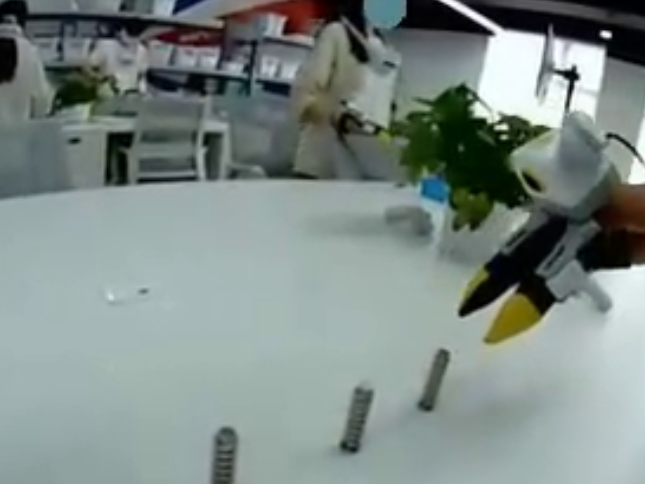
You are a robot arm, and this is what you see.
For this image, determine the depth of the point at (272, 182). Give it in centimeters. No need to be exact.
140 centimeters
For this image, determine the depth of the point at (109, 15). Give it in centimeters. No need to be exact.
498 centimeters
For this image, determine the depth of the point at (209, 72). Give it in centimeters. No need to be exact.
526 centimeters
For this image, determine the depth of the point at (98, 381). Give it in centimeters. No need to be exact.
38 centimeters
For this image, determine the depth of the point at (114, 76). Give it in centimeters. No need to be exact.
406 centimeters
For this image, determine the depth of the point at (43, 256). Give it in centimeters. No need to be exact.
65 centimeters
